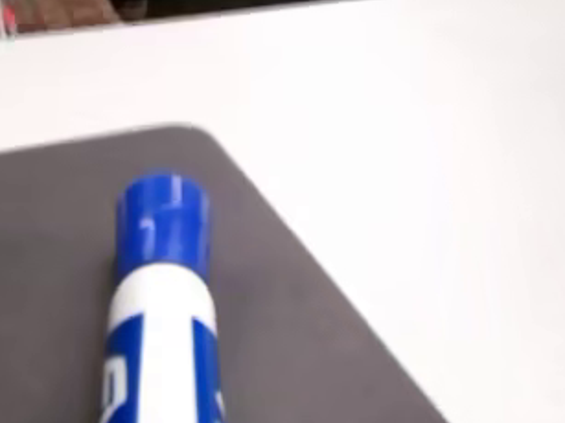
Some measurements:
Question: Find the distance between the pale table at column 523, row 184 and the camera.
Answer: 16.3 cm

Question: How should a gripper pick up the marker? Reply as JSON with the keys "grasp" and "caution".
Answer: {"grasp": "close the fingers across the sides of the barrel", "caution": "avoid pulling on the cap, which could come off"}

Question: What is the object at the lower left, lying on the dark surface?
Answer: A blue and white marker

Question: Estimate the true distance between the surface at column 477, row 28 and the surface at column 69, row 252.
Answer: 18.2 cm

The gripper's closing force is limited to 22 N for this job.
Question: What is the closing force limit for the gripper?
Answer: 22 N

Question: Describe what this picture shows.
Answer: A blue and white marker lies on a dark grey mat with a rounded corner, which rests on a white table.

